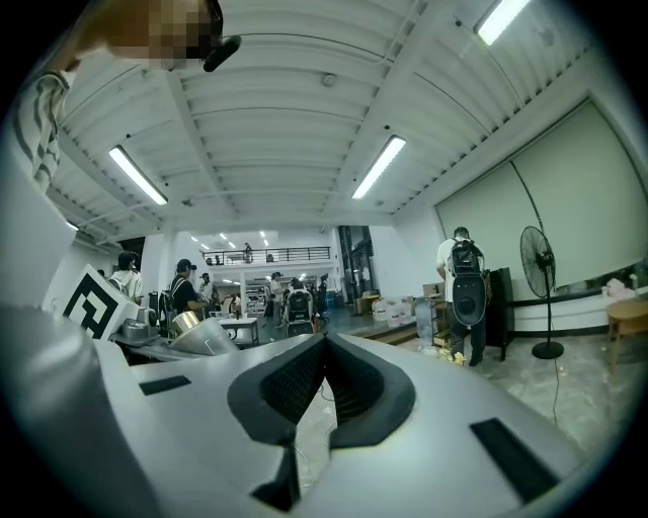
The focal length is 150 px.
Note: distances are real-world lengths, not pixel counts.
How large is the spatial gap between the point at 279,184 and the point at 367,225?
7.160ft

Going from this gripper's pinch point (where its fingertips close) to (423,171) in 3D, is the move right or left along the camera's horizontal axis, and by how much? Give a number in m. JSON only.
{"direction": "right", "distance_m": 1.666}

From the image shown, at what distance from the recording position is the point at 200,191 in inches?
77.24

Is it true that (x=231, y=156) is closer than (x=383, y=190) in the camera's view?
Yes

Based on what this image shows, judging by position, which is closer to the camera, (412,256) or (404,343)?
(404,343)

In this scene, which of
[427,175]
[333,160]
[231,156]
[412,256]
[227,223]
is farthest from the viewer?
[412,256]

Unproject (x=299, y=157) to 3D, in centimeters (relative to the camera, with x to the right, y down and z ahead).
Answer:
(-34.8, -130.7, 177.2)

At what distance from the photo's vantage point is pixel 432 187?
2465 mm

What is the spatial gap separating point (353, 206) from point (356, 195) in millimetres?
962

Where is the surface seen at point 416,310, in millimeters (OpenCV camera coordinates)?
(1682, 978, 2518)

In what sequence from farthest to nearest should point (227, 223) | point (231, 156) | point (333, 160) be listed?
point (227, 223) → point (333, 160) → point (231, 156)

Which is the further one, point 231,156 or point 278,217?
point 278,217

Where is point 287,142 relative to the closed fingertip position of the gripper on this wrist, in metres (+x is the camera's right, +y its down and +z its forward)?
(-0.448, -1.406, 1.410)

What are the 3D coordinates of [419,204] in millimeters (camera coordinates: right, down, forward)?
(1992, -1121, 2867)

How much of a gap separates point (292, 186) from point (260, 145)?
0.896 metres

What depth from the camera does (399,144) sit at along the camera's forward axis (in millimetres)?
1299

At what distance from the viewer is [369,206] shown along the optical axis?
3.238m

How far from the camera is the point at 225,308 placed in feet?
9.636

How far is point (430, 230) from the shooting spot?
2.721 metres

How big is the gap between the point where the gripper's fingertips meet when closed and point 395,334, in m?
3.208

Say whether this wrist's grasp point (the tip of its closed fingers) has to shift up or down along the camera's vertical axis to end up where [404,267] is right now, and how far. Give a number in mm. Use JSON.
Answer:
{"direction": "down", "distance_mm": 197}

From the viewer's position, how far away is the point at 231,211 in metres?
2.482

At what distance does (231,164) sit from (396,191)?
284.2 centimetres

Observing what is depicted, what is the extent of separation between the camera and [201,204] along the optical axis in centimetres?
227.2

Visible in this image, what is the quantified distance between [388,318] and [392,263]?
1543mm

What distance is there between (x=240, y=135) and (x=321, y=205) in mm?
1956

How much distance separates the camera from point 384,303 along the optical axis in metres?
3.257
